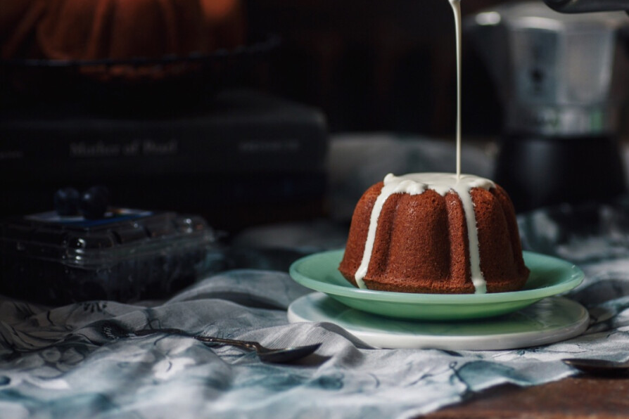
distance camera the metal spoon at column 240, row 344 32.4 in
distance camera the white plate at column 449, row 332 33.2 in
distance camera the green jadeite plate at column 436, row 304 32.9 in
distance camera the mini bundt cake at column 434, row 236 34.9 in
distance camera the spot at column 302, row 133 45.5 in
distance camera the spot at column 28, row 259 36.3 in
